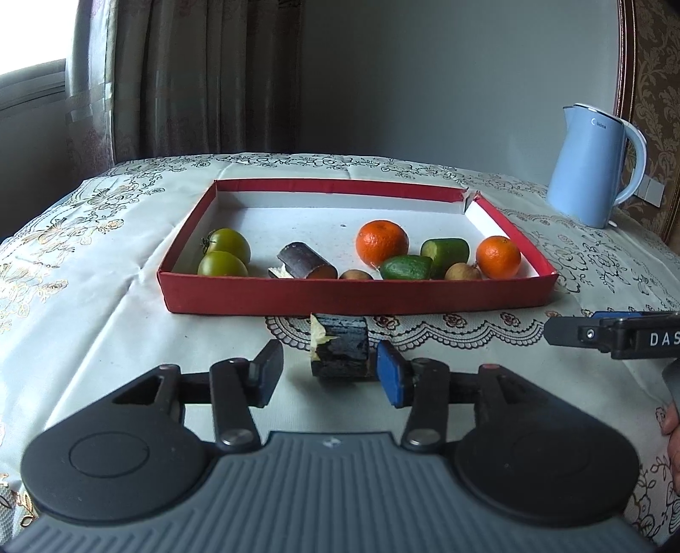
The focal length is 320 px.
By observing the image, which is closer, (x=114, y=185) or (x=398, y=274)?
(x=398, y=274)

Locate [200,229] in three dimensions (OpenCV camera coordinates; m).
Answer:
(-0.122, -0.038, 0.278)

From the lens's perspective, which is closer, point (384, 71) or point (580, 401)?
point (580, 401)

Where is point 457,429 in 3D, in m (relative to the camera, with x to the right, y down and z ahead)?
(0.067, 0.085, 0.142)

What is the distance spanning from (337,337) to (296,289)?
0.196ft

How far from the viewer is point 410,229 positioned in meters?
0.34

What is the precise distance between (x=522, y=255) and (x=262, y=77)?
111.3 cm

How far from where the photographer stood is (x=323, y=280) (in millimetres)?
192

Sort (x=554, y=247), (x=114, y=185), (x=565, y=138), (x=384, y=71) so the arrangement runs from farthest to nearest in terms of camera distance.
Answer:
1. (x=384, y=71)
2. (x=565, y=138)
3. (x=114, y=185)
4. (x=554, y=247)

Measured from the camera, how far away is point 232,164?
508mm

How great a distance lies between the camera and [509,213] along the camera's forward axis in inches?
16.94

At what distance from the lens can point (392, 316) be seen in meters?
0.22

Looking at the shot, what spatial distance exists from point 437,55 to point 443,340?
1.15 metres

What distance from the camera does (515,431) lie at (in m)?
0.06

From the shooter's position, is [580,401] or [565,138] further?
[565,138]

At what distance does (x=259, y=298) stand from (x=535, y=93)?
3.919ft

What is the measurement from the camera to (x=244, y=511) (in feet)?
0.13

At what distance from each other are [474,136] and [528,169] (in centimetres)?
24.0

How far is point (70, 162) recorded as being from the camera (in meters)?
0.55

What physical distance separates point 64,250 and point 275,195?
0.834ft

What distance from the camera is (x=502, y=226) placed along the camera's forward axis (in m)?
0.32

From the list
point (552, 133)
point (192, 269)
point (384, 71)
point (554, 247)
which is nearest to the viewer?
point (192, 269)

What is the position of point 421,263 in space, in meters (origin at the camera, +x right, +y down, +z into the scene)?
(0.066, -0.004, 0.225)
